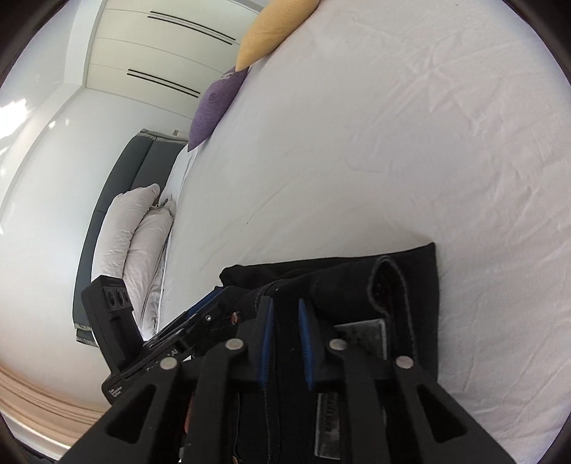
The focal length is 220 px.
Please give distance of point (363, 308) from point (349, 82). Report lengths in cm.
about 25.0 centimetres

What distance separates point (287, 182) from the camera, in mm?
about 256 millimetres

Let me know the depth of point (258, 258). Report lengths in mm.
about 269 millimetres

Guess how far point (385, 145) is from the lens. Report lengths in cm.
about 14.8 centimetres

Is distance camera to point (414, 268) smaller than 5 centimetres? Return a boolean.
false

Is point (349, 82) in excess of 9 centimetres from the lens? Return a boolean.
true

